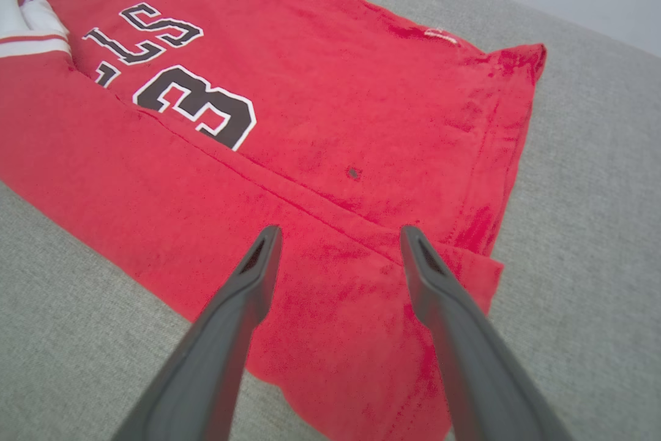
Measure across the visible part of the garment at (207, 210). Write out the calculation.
Physical span ≈ 16.1 cm
Edges: (147, 288), (317, 72)
Apparent span = sqrt((317 - 147)^2 + (288 - 72)^2) = 275 px
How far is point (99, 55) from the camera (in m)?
0.202
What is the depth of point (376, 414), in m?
0.123
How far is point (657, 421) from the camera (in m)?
0.127
